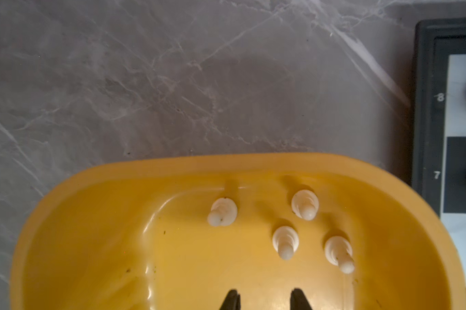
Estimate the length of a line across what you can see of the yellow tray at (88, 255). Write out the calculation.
Real size ≈ 15.9 cm
Edges: (12, 266), (461, 266)
Size in pixels = 461 - 12 = 449 px
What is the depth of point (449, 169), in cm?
11.2
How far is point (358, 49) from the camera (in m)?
0.131
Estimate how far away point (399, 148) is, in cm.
13.2
